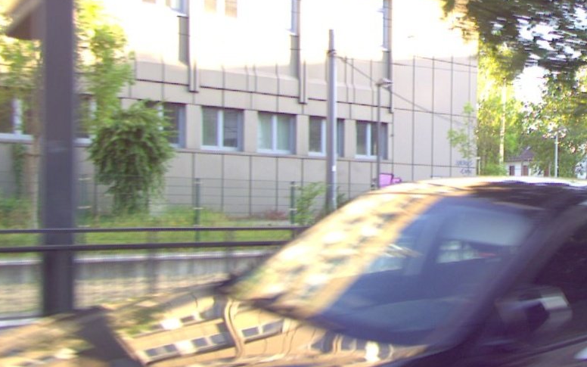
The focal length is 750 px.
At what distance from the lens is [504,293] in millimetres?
3476

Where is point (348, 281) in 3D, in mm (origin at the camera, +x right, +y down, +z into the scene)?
(259, 435, 3493)

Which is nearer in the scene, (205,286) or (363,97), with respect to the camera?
(205,286)

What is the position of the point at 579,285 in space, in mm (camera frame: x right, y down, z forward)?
(1209, 418, 3028)

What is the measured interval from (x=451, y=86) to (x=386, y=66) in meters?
3.72

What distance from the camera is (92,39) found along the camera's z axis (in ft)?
60.8

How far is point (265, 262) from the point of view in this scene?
11.2 ft

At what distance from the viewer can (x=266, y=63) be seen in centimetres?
2969

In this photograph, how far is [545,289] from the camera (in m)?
3.26

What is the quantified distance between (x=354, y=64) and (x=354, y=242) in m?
29.1

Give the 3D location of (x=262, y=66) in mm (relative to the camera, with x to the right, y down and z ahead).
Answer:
(-1053, -4269, 29562)

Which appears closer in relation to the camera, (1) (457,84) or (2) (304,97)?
(2) (304,97)

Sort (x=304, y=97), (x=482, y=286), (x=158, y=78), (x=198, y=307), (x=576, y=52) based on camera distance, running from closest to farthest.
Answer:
(x=198, y=307) < (x=482, y=286) < (x=576, y=52) < (x=158, y=78) < (x=304, y=97)

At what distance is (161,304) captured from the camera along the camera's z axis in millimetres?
2957

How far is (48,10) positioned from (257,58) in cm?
2314

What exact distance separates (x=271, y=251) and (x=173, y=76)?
2486cm

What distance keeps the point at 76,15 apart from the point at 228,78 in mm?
22194

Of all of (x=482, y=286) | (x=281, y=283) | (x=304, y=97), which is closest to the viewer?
(x=281, y=283)

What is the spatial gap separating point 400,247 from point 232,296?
0.75 m

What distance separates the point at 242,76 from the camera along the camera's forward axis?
29.1 m

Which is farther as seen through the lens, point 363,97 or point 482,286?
point 363,97

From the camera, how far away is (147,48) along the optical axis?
27598 mm

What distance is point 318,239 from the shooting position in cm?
351
